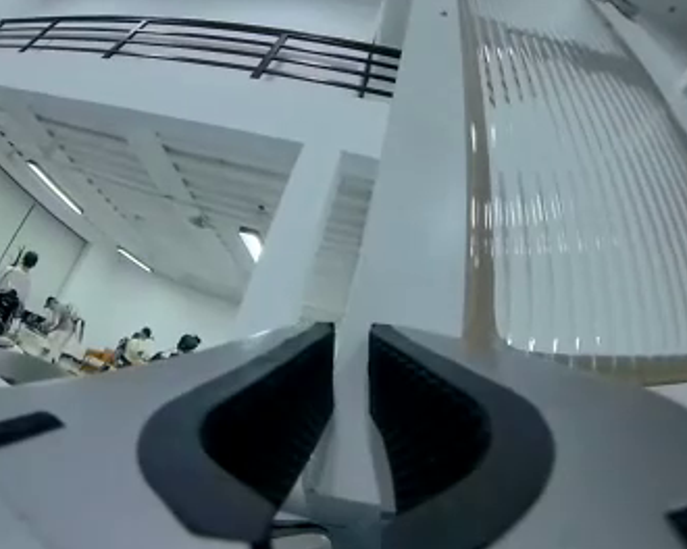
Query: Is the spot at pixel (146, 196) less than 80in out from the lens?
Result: no
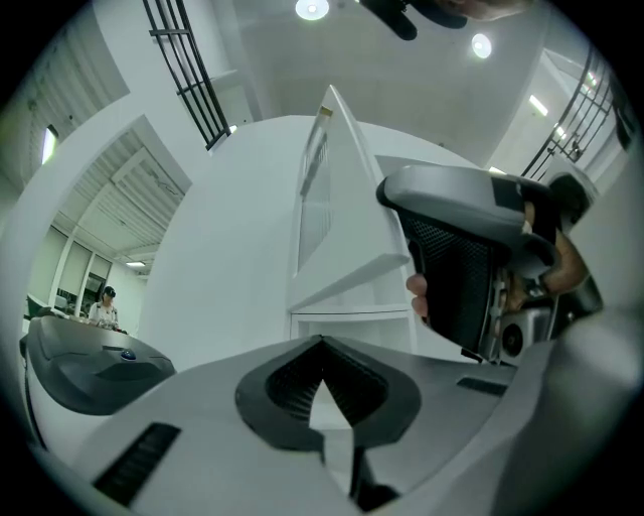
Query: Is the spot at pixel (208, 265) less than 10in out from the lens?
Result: no
